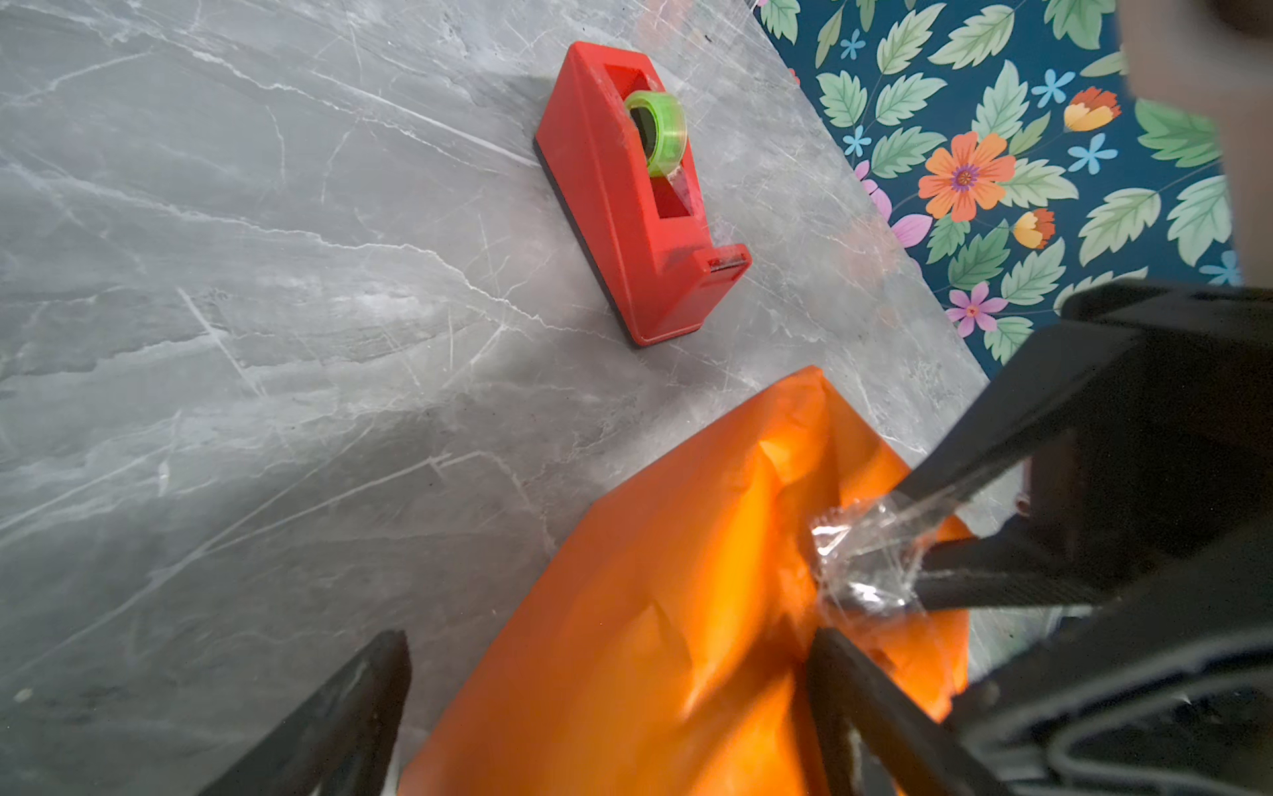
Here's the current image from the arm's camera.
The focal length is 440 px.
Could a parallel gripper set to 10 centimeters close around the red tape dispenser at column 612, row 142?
Yes.

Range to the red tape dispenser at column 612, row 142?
The red tape dispenser at column 612, row 142 sits about 240 millimeters away.

